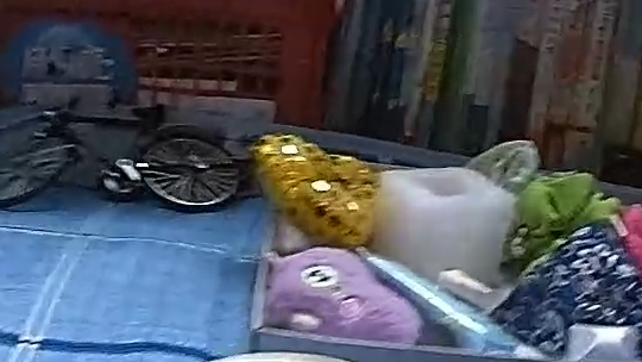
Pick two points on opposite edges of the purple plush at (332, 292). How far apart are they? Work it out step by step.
Physical size: about 6.5 cm
Opposite edges: (265, 285), (409, 302)
Size in the image = sqrt((409 - 265)^2 + (302 - 285)^2) = 145 px
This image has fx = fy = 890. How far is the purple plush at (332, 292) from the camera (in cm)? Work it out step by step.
Distance = focal length * physical size / size in the image = 890 * 6.5 / 145 = 39.9 cm
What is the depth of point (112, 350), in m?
0.38
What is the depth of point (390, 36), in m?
0.63
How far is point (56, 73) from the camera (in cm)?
60.0
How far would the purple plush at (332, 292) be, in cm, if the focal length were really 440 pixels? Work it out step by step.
Distance = focal length * physical size / size in the image = 440 * 6.5 / 145 = 19.7 cm
